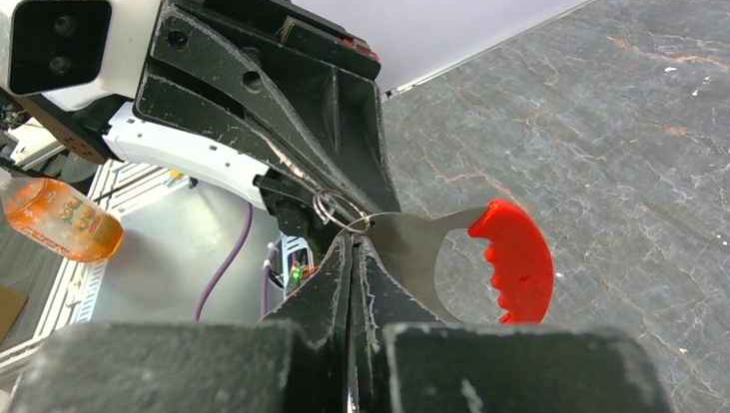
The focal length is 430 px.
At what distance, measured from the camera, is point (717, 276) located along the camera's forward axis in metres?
0.354

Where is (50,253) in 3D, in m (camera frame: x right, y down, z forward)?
(-1.765, 0.266, 2.377)

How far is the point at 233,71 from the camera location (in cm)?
17.1

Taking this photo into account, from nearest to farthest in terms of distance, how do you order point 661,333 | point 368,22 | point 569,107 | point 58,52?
point 58,52
point 661,333
point 569,107
point 368,22

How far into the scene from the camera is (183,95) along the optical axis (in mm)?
179

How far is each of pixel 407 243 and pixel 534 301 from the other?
7.5 cm

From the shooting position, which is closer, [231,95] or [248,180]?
[231,95]

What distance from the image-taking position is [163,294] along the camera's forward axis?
24.12 inches

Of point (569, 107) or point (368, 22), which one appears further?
point (368, 22)

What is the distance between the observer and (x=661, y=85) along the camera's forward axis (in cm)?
48.2

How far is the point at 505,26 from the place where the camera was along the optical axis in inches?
27.76

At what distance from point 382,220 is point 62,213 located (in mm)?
667

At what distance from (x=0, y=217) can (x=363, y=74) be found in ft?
12.372

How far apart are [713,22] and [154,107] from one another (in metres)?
0.618

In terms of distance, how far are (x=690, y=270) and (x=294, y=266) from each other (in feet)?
1.321

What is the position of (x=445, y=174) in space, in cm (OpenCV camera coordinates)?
(10.0, -4.0, 53.5)

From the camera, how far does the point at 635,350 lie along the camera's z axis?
0.033 meters

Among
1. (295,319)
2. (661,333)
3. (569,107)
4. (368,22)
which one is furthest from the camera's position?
(368,22)

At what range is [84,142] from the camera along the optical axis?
443 millimetres

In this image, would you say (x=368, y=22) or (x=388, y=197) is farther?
(x=368, y=22)

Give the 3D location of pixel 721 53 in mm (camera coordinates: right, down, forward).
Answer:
(392, -169, 474)

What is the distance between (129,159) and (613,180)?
1.696 ft

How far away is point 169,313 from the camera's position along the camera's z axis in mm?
586
